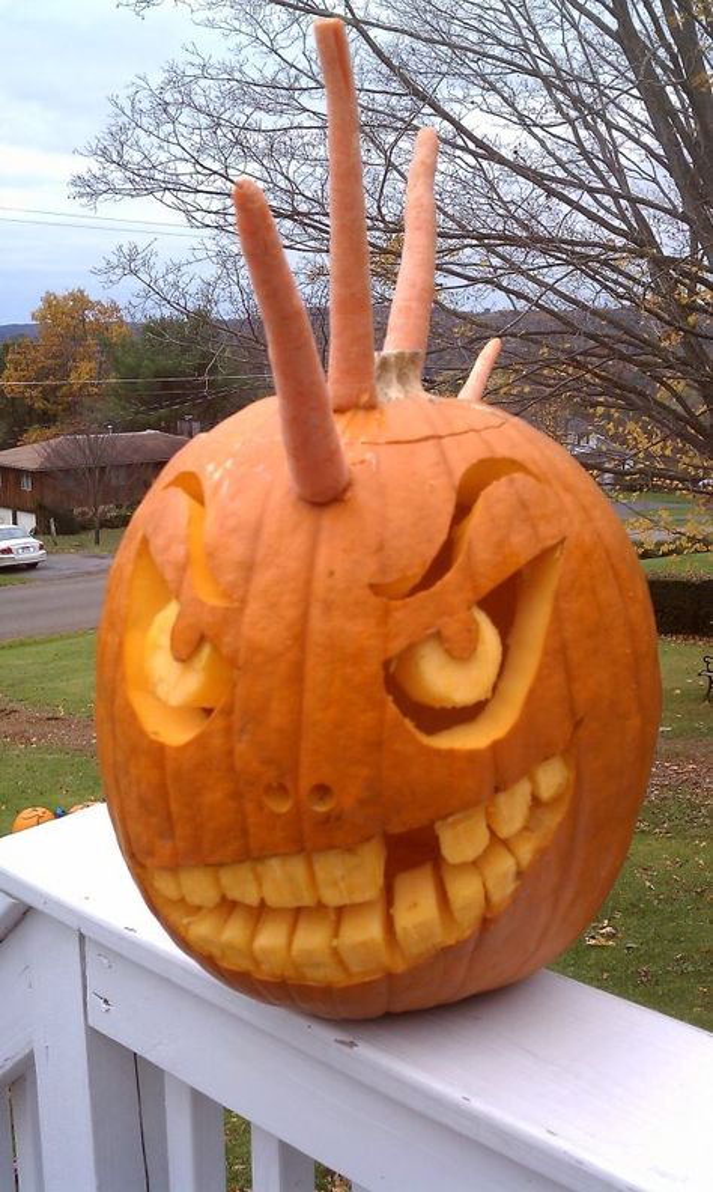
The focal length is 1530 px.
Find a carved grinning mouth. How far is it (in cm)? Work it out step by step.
Pixel: (366, 891)
Edge pixels: (188, 942), (561, 819)
Size in pixels = √((561 - 188)² + (942 - 819)²) = 393 px
Physical size ≈ 20.8 cm
Distance = focal length · physical size / size in pixels = 1530 · 20.8 / 393 = 81.0 cm
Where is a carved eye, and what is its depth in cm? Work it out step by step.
Pixel: (473, 637)
Edge pixels: (452, 745), (509, 462)
Size in pixels = √((509 - 452)² + (745 - 462)²) = 289 px
Physical size ≈ 15.4 cm
Distance = focal length · physical size / size in pixels = 1530 · 15.4 / 289 = 81.5 cm
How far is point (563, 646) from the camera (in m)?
0.817
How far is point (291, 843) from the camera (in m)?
0.797
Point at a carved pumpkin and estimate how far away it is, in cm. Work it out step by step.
Pixel: (369, 661)
Edge pixels: (331, 21), (384, 1007)
Size in pixels = √((384 - 331)² + (1007 - 21)²) = 987 px
Physical size ≈ 52.8 cm
Distance = focal length · physical size / size in pixels = 1530 · 52.8 / 987 = 81.8 cm
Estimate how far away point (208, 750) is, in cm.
81.3
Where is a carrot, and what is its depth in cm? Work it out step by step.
Pixel: (345, 229)
Edge pixels: (336, 18), (354, 404)
Size in pixels = √((354 - 336)² + (404 - 18)²) = 386 px
Physical size ≈ 20.4 cm
Distance = focal length · physical size / size in pixels = 1530 · 20.4 / 386 = 80.9 cm
